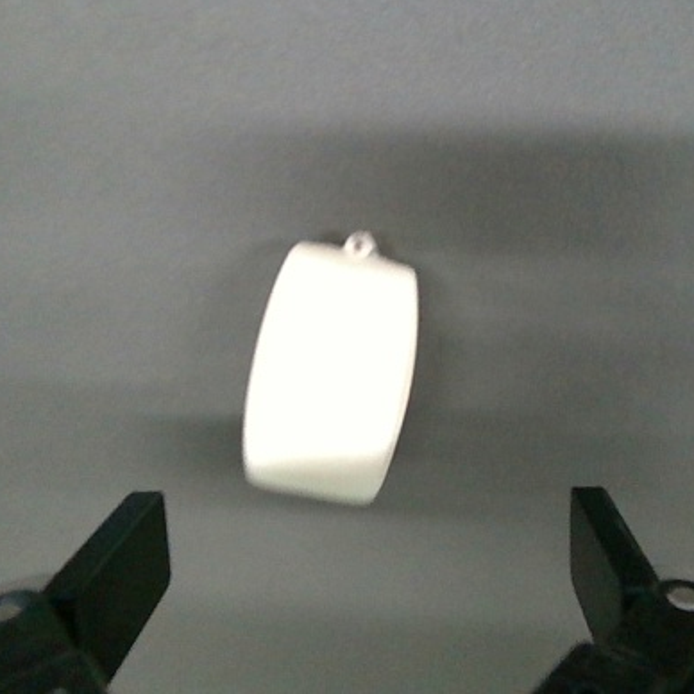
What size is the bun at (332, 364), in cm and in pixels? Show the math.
Actual size ~ 6.5 cm
Edge pixels: (307, 496), (359, 233)
Size in pixels = sqrt((359 - 307)**2 + (496 - 233)**2) = 268 px
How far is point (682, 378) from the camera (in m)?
0.19
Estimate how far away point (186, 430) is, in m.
0.20
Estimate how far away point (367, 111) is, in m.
0.16
